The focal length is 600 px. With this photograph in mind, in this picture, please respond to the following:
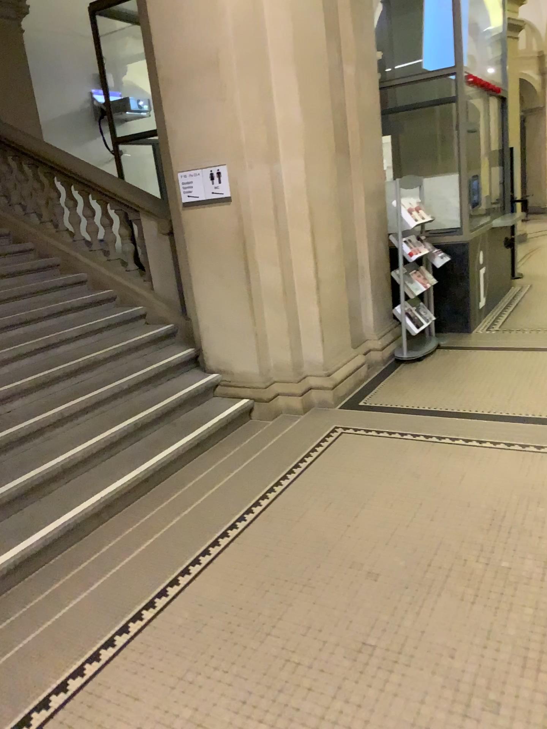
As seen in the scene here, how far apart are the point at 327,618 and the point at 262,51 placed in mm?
3470

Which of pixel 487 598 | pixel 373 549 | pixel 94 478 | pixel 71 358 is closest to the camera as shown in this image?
pixel 487 598

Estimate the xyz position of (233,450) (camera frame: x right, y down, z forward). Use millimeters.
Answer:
(-255, 617, 3990)

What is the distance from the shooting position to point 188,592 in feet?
8.38

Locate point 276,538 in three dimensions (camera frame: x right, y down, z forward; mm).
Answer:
(20, 869, 2887)

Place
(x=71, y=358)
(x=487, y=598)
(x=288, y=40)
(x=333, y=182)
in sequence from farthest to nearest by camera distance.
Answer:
(x=333, y=182)
(x=71, y=358)
(x=288, y=40)
(x=487, y=598)

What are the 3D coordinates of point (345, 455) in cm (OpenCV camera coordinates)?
(44, 61, 369)

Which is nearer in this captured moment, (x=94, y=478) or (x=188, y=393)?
(x=94, y=478)

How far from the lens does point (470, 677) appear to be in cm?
195

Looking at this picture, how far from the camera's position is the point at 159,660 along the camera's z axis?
2.19m

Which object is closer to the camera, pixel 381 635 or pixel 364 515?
pixel 381 635

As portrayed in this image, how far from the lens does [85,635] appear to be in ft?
7.73

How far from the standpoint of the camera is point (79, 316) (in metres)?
4.97

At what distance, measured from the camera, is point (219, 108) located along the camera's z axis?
13.3ft

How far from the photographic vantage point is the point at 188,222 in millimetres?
4359

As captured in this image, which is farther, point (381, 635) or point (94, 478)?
point (94, 478)

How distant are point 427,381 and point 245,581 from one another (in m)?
2.66

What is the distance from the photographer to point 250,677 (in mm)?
2059

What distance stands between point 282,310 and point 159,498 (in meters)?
1.73

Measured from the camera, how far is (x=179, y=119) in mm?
4129

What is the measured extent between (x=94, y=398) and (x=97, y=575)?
5.07ft

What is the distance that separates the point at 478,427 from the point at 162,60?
3.21 meters

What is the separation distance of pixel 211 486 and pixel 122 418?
850 millimetres
